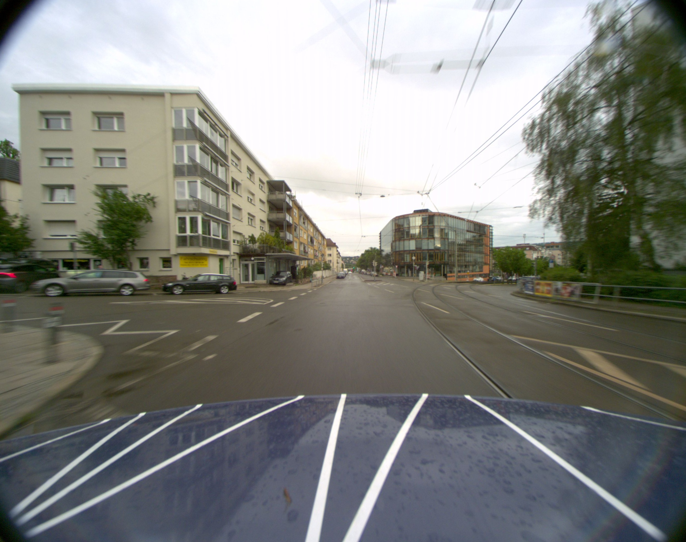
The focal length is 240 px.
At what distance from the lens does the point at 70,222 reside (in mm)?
18818

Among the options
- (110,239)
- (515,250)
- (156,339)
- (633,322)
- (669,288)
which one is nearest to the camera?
(156,339)

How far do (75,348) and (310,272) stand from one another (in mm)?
31579

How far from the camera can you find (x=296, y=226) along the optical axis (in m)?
44.3

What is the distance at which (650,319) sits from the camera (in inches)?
312

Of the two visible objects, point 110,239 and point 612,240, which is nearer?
point 612,240

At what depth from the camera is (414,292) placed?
53.4 feet

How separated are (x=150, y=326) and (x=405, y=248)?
63584mm

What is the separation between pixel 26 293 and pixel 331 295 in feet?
55.0

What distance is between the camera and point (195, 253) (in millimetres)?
18820

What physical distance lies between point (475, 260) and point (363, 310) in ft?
255

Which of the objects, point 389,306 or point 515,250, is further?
point 515,250

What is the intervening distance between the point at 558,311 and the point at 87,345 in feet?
48.1

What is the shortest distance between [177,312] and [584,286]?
21.0m

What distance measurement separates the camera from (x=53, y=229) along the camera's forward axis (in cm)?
1880

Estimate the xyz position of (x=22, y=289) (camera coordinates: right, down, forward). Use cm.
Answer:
(-1704, 81, 1273)

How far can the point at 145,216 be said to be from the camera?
1817 centimetres

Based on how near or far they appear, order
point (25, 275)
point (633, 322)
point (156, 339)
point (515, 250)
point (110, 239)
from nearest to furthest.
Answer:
point (156, 339) < point (633, 322) < point (25, 275) < point (110, 239) < point (515, 250)

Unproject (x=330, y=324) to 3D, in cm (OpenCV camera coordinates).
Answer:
(-41, 155, 745)

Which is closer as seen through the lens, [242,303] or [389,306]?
[389,306]

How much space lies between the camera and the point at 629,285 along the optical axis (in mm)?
11427

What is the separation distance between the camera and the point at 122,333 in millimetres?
6509

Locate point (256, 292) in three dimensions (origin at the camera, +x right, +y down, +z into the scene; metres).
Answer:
(-7.45, 1.55, 20.47)
